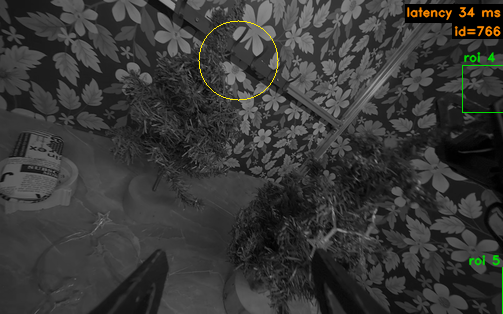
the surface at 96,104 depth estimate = 49.9 cm
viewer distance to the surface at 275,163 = 90.3 cm
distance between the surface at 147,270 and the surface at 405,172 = 26.4 cm
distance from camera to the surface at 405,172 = 20.3 cm
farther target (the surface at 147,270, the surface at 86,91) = the surface at 86,91
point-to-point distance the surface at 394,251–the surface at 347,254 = 61.9 cm
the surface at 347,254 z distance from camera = 22.9 cm
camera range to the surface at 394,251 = 64.0 cm
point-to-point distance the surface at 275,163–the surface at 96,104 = 72.9 cm
